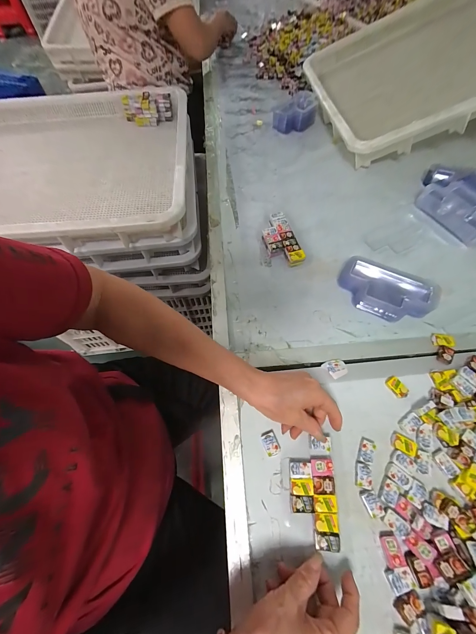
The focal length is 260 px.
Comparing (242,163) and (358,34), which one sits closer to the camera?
(242,163)

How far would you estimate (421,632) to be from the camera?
25.1cm

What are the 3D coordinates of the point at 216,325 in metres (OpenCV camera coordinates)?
(-0.035, 0.013, 0.419)

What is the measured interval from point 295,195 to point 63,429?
1.865ft

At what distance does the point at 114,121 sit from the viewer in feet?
2.135

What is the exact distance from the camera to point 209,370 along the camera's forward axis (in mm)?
296

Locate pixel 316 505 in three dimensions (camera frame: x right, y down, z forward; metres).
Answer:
(0.090, 0.216, 0.293)

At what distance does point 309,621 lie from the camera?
0.219m

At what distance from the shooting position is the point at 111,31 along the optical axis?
68.3 centimetres

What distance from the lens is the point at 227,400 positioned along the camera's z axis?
352 millimetres

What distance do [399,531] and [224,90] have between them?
3.544 ft

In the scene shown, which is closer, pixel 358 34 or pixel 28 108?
pixel 28 108

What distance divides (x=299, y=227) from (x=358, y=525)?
19.01 inches

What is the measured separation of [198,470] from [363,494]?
717 mm

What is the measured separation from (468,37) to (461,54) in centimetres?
3.3

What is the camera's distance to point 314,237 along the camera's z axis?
51.2 centimetres

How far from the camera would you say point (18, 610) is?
6.30 inches

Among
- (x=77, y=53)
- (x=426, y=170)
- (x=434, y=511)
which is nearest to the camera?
(x=434, y=511)

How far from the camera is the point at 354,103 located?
0.734m

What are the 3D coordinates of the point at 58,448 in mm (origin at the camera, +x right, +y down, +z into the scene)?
(-141, 103, 201)

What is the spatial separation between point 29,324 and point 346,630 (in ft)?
1.215

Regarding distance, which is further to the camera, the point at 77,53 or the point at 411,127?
the point at 77,53

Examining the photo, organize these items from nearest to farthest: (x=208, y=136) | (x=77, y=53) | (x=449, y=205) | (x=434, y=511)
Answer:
(x=434, y=511) → (x=449, y=205) → (x=208, y=136) → (x=77, y=53)
